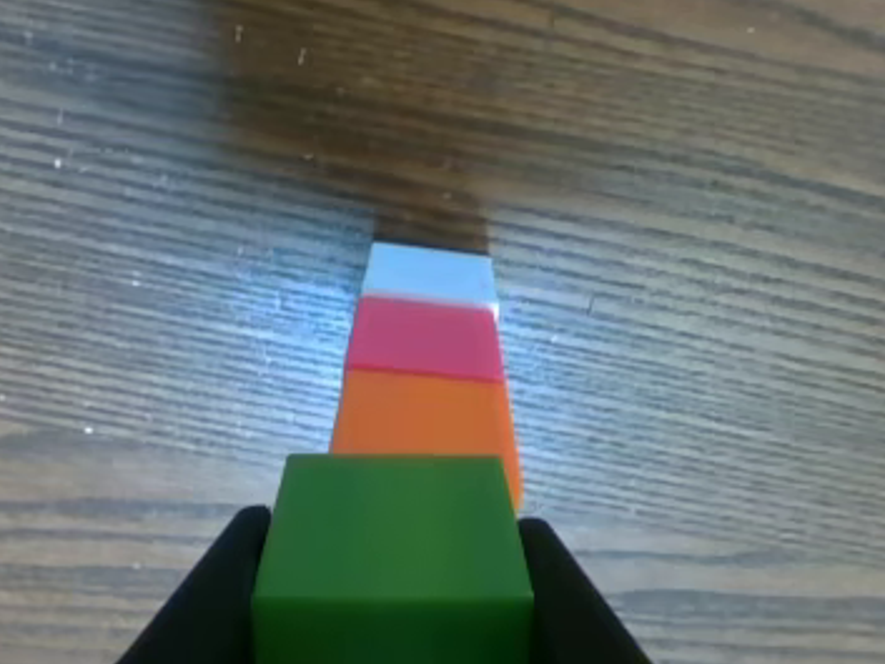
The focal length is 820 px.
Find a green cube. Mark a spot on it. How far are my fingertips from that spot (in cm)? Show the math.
Where the fingertips would meet: at (392, 559), depth ≈ 9.9 cm
Green cube: at (389, 587), depth ≈ 7.4 cm
Forward = object depth - fingertip depth = 7.4 - 9.9 = -2.5 cm
Right of the fingertips ≈ 0.0 cm
Down from the fingertips ≈ -0.5 cm
Straight-line distance = √(forward² + right² + down²) = √((-2.5)² + 0.0² + (-0.5)²) = 2.5 cm
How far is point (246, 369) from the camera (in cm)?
18.8
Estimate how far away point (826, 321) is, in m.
0.178
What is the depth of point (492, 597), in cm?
7.3
